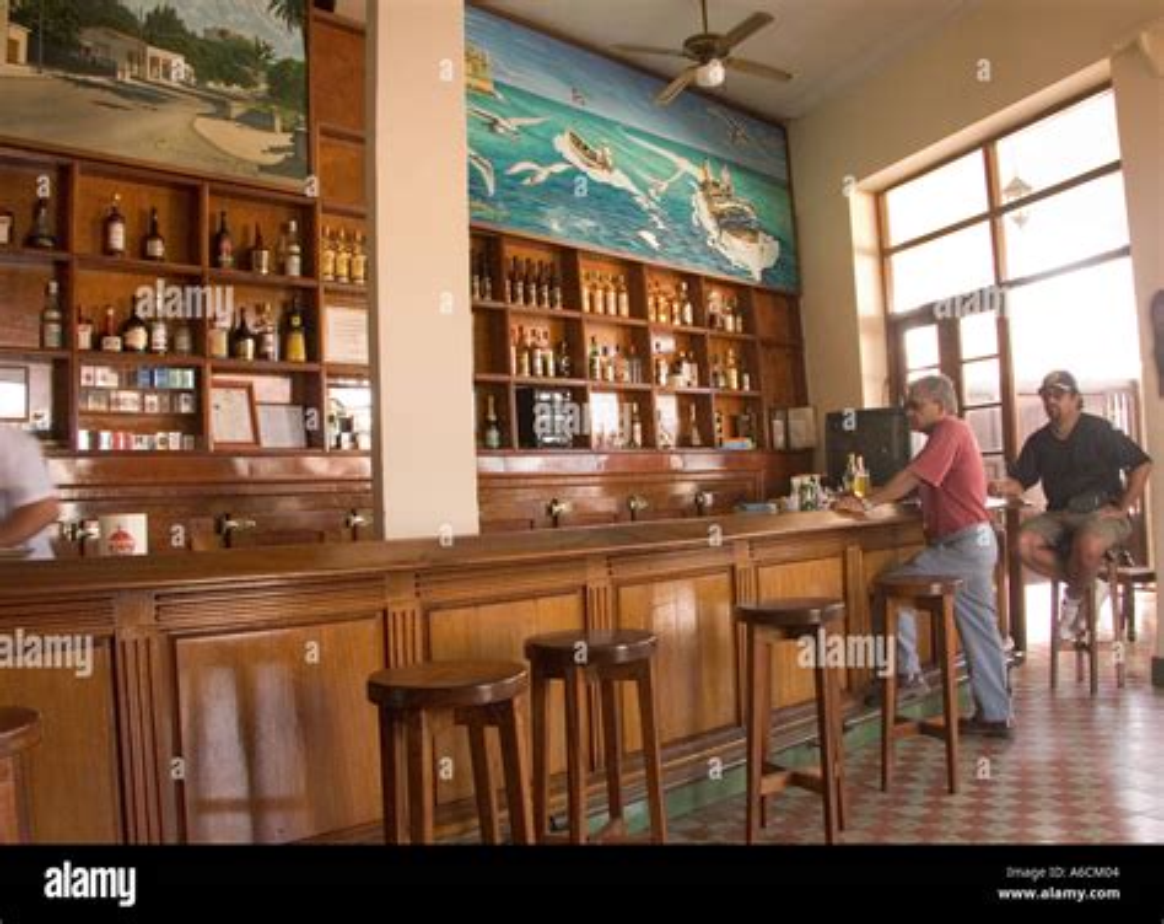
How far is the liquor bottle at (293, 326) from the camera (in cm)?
473.6
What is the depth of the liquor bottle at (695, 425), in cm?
682.8
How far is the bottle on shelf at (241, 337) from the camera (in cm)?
457.4
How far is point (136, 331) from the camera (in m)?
4.26
